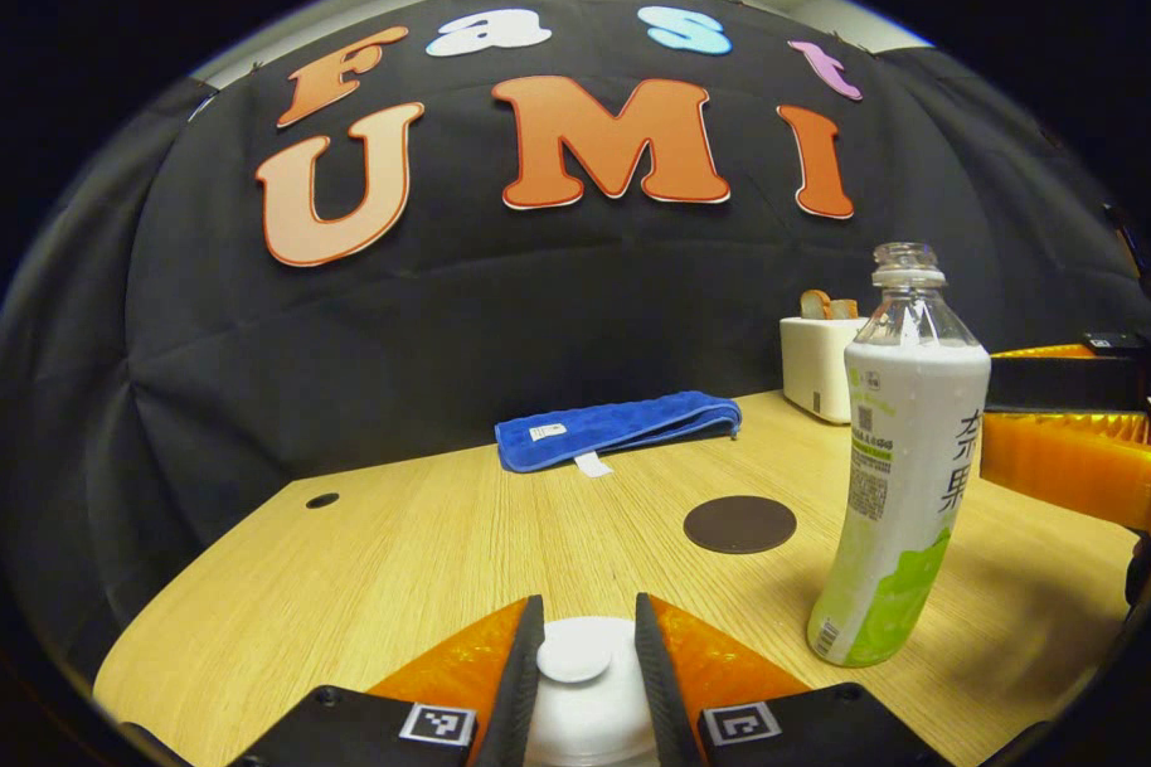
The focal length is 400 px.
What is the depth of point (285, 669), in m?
0.184
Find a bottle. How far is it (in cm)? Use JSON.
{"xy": [914, 355], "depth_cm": 9.6}
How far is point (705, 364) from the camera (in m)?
0.671
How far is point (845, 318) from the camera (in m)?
0.456
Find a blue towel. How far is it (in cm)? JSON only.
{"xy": [550, 437], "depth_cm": 57.8}
